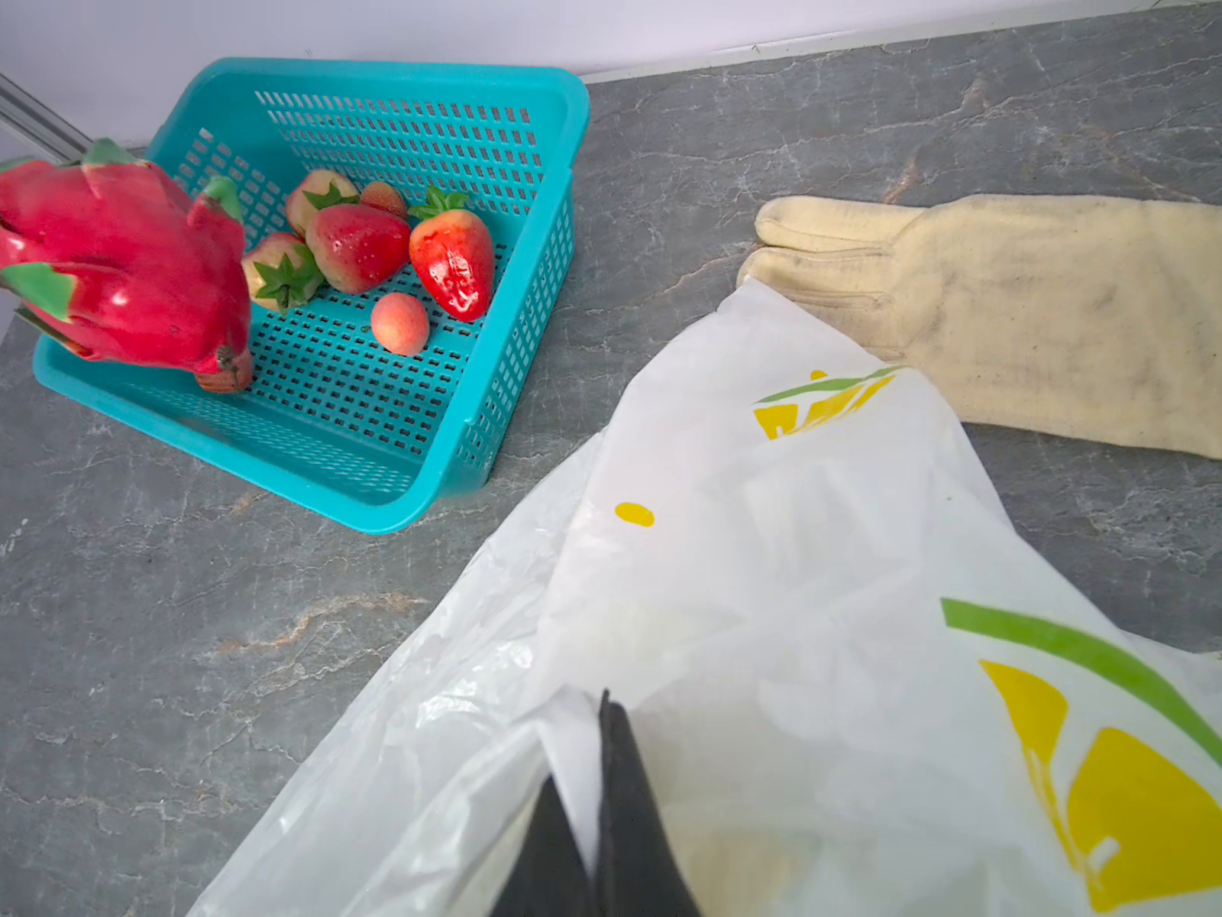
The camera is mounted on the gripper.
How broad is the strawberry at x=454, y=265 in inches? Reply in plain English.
Maybe 2.4 in.

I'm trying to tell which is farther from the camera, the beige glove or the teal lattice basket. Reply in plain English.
The teal lattice basket lies farther out.

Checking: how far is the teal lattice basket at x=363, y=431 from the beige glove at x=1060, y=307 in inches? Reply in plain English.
17.6 in

